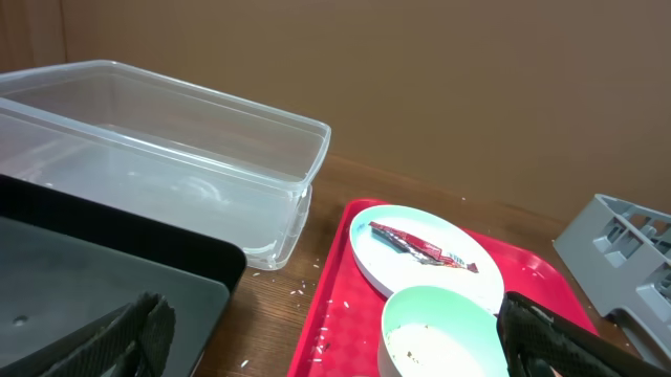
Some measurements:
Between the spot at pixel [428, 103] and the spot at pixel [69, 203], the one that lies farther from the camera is the spot at pixel [428, 103].
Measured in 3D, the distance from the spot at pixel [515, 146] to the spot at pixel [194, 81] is 22 inches.
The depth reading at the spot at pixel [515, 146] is 23 inches.
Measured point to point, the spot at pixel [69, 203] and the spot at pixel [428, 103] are 20 inches apart.
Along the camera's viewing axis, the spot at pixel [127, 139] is 11 inches out.
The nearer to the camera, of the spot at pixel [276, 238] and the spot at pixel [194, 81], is the spot at pixel [276, 238].
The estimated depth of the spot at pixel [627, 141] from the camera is 22 inches.
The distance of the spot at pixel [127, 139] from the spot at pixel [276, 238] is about 6 inches.
